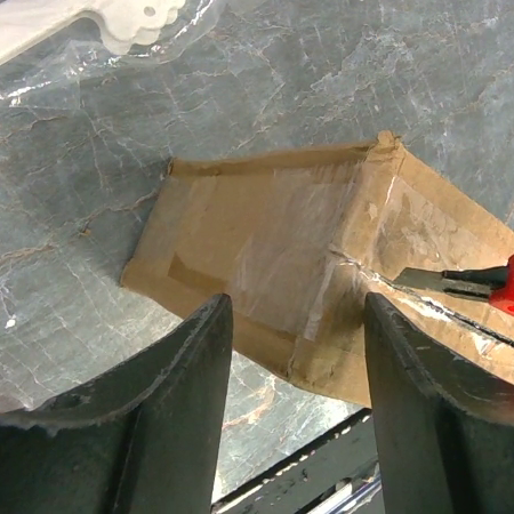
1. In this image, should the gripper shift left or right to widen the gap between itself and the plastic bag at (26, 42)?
right
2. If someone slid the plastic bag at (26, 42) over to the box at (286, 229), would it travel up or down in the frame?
down
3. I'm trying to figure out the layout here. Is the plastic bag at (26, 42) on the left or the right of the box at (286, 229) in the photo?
left
